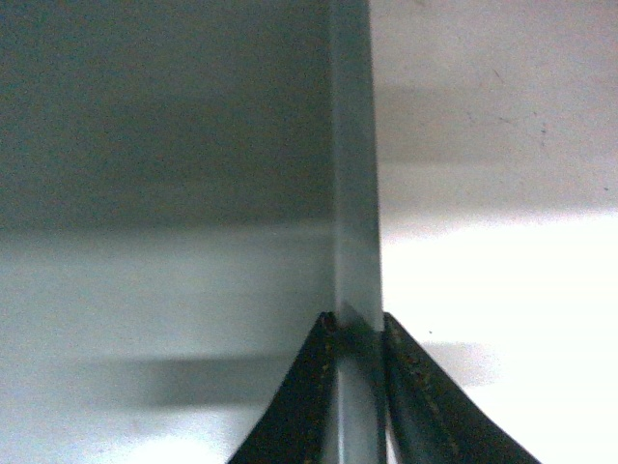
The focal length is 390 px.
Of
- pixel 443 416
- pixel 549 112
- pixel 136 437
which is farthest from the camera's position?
pixel 549 112

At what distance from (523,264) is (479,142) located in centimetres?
4.0

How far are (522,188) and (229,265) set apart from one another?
0.303ft

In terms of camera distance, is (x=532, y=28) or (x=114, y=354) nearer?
(x=114, y=354)

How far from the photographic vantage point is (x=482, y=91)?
12.6cm

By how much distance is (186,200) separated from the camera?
0.111 m

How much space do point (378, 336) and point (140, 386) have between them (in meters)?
0.065

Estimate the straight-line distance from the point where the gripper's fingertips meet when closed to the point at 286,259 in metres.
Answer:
0.025

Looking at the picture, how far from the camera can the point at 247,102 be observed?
11.6 centimetres

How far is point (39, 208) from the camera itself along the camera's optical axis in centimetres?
11.2

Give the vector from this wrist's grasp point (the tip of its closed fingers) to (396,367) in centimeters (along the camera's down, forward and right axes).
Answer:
(0.4, -2.1, 0.8)

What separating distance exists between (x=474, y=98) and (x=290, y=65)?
2.37 inches

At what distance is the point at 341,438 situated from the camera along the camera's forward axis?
0.090 meters

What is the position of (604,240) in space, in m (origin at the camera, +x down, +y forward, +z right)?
(0.000, 0.117, 0.088)

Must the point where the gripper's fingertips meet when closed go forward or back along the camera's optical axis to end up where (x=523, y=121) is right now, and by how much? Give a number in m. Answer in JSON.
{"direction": "forward", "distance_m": 0.023}

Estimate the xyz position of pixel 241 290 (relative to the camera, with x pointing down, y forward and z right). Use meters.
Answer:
(0.014, 0.107, -0.021)

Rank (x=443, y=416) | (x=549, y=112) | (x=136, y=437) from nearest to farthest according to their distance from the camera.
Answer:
(x=443, y=416)
(x=136, y=437)
(x=549, y=112)

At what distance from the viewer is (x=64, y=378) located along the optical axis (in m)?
0.104

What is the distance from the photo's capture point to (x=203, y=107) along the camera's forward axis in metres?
0.116

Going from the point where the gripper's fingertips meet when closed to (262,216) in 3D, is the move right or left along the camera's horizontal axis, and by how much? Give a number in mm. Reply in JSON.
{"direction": "left", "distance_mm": 24}

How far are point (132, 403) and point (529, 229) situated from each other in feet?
0.407

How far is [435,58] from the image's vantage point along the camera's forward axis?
0.127 meters

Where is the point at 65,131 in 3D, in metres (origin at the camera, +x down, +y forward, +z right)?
(-0.033, 0.117, -0.076)

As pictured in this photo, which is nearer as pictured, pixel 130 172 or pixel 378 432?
pixel 378 432

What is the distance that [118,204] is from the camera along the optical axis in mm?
111

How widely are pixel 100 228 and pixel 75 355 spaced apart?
0.035m

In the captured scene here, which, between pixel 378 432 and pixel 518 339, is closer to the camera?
pixel 378 432
